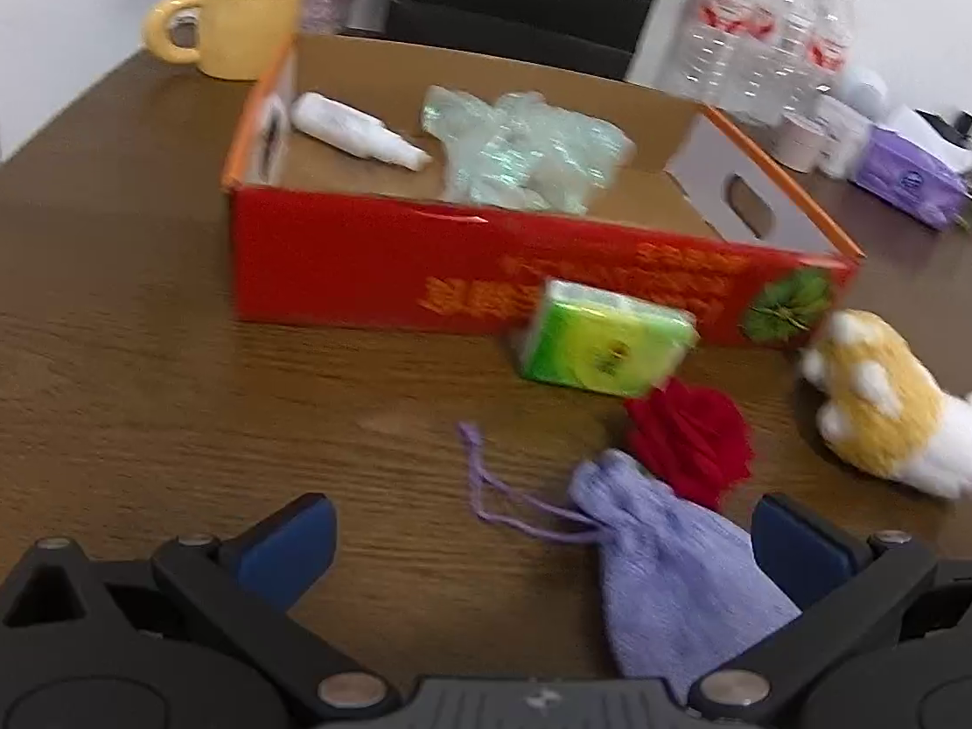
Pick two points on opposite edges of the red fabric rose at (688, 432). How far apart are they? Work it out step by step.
Real size ≈ 5.3 cm
Endpoints: (647, 396), (741, 479)
Size in pixels = √((741 - 647)² + (479 - 396)²) = 125 px
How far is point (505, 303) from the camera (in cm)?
30.4
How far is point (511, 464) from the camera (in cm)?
26.2
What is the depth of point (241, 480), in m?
0.220
